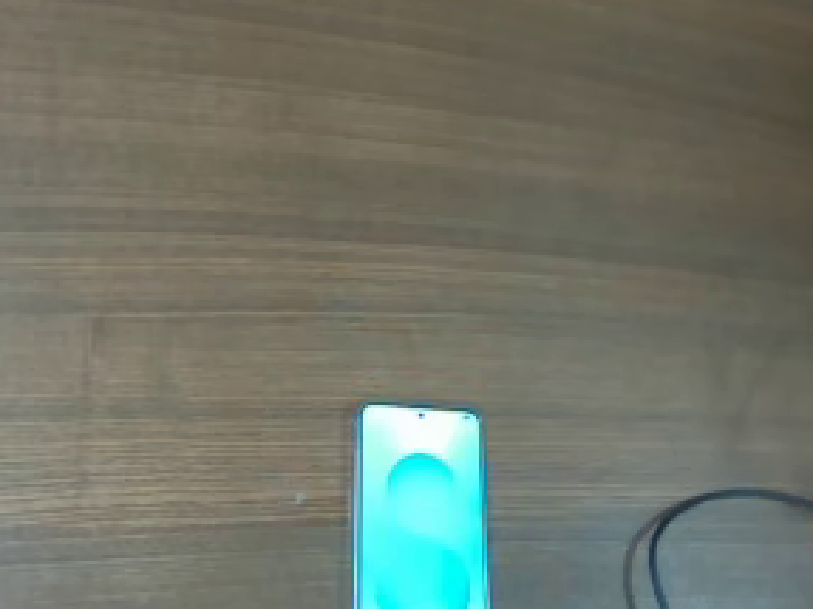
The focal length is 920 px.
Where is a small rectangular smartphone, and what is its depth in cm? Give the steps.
Position in the image: (417, 485)
Edges: (355, 549), (485, 549)
Size in the image = 485 - 355 = 130 px
Real size ≈ 7.0 cm
Depth = focal length × real size / size in the image = 920 × 7.0 / 130 = 49.5 cm
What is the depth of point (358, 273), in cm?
51.6
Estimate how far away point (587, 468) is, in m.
0.53
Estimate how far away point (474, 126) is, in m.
0.57
